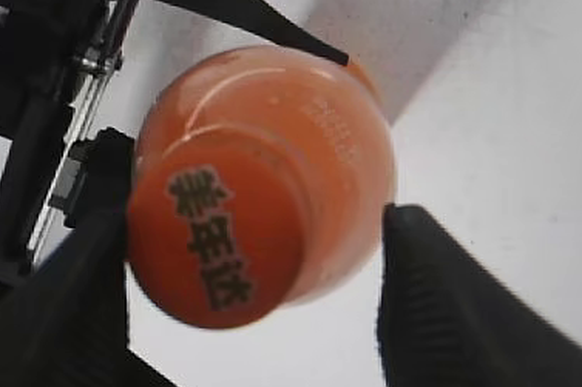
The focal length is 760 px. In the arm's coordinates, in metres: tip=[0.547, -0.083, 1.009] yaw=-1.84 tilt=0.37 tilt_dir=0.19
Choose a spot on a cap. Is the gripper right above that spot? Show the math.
Cap: at (215, 238)
Where the gripper would land: (257, 269)
Gap right in the image ~ -0.007 m
Gap up in the image ~ 0.005 m
Image right, in the arm's axes = (cos(yaw), sin(yaw)) = (cos(-1.84), sin(-1.84)) = (-0.266, -0.964)
Image up, in the arm's axes = (-sin(yaw), cos(yaw)) = (0.964, -0.266)
Move = gap right * image right + gap up * image up = -0.007 * (-0.266, -0.964) + 0.005 * (0.964, -0.266) = (0.007, 0.005) m
Goal = tip + move = (0.547, -0.083) + (0.007, 0.005) = (0.554, -0.078) m
Distance to move = sqrt(0.007**2 + 0.005**2) = 0.009 m
Lined up (within 0.02 m)? 0.009 < 0.02, so yes
